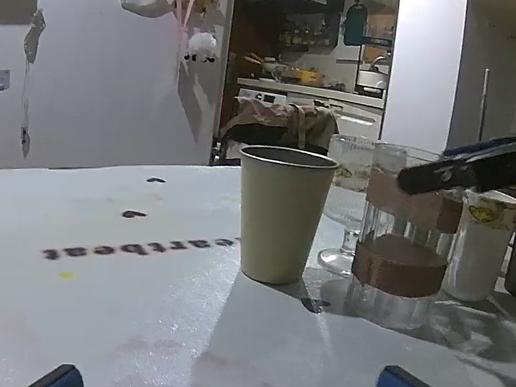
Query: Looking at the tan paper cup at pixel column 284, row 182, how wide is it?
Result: 6.4 cm.
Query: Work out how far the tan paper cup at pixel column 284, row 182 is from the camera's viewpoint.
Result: 34.2 cm.
